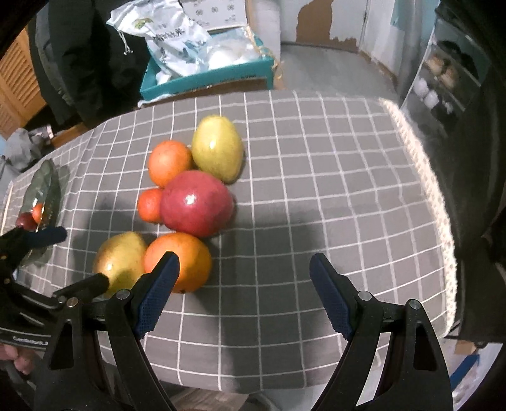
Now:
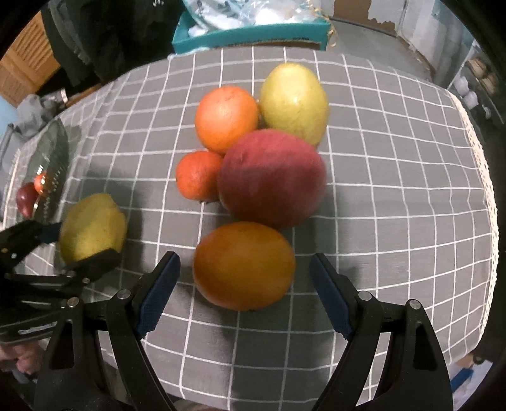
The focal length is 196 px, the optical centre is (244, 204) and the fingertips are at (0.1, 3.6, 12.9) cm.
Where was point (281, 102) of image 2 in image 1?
[201, 149]
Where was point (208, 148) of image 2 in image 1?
[158, 186]
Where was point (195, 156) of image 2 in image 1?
[147, 192]
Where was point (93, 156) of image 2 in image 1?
[81, 193]
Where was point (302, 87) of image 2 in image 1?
[215, 135]
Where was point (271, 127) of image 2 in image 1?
[197, 167]
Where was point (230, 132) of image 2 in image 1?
[168, 174]
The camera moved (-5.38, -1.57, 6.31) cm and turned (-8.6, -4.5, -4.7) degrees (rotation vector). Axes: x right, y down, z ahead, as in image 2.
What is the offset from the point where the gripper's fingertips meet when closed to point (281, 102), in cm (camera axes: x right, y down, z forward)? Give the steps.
Match in image 1: (201, 149)
Lens distortion: too large to triangulate
Depth by eye: about 13.4 cm
Right of the camera: about 2.8 cm
Down from the camera: about -7.8 cm
From the fingertips = (right, down, depth) - fingertips = (2.8, -7.8, 13.4) - (0.1, 3.6, 12.9) = (2.7, -11.4, 0.5) cm
Would the fingertips close on that exact spot? no
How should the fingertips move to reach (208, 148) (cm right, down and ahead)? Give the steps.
Match in image 1: (158, 186)
Lens distortion: too large to triangulate
Depth by eye: about 15.6 cm
Right of the camera: about -3.0 cm
Down from the camera: about -4.6 cm
From the fingertips = (right, down, depth) - fingertips = (-3.0, -4.6, 15.6) - (0.1, 3.6, 12.9) = (-3.1, -8.2, 2.7) cm
Would the fingertips close on that exact spot? no
